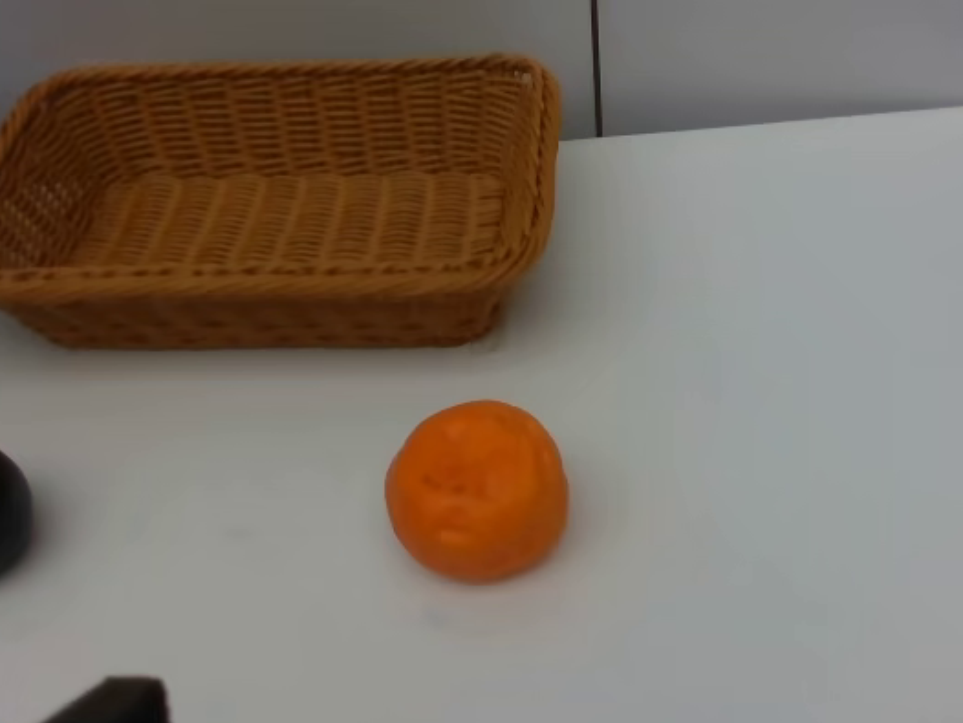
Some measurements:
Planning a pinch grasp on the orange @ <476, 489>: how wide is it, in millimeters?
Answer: 71 millimeters
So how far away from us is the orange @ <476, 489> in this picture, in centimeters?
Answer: That's 41.9 centimeters.
